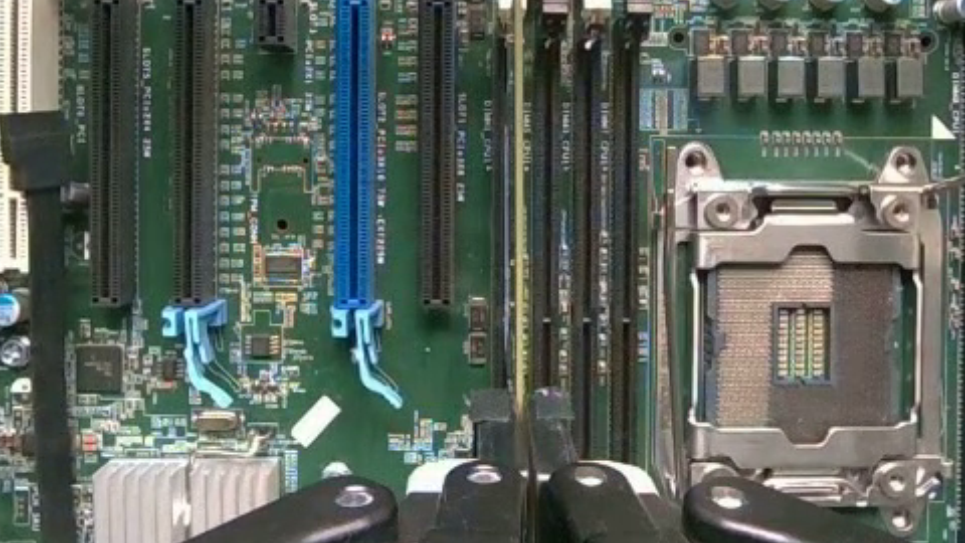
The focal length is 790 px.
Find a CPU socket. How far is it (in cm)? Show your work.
Position in the image: (815, 276)
Opposite edges: (688, 341), (941, 335)
Apparent size = sqrt((941 - 688)^2 + (341 - 335)^2) = 253 px
Actual size ≈ 6.8 cm
Distance = focal length * actual size / apparent size = 790 * 6.8 / 253 = 21.2 cm
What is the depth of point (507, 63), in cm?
20.2
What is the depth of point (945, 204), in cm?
20.8
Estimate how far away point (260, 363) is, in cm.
20.4
